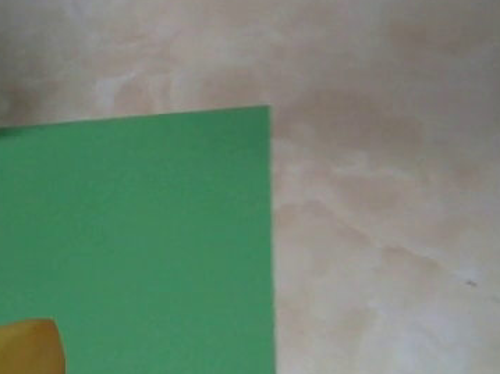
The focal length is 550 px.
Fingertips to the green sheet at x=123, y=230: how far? 14.4 cm
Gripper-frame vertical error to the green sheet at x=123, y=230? 5.5 cm down
